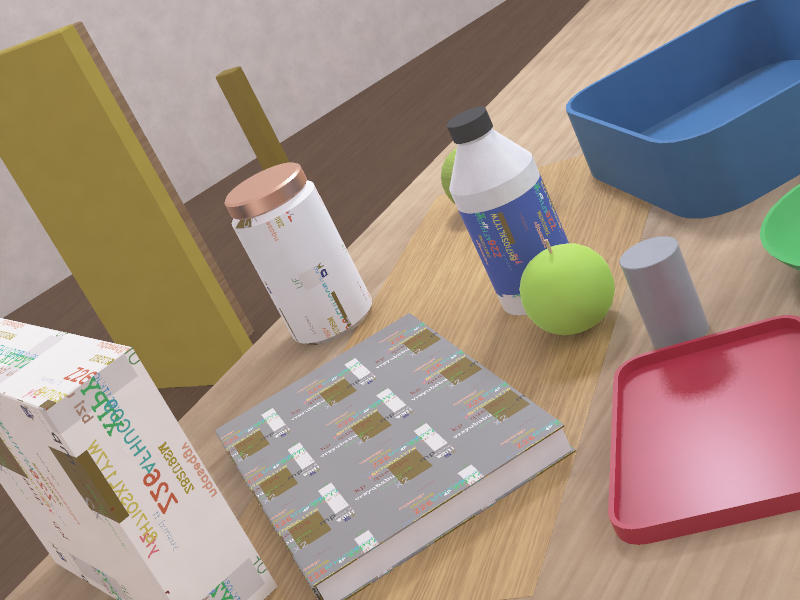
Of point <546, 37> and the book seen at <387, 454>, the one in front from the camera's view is the book seen at <387, 454>.
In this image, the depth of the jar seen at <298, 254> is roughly 96.0 cm.
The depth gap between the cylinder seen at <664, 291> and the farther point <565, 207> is 28.5 cm.
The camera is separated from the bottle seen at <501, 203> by 85.0 cm.
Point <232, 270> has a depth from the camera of 360.9 cm.
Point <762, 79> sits 108.0 cm from the camera.
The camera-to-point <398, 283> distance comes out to 104.2 cm.
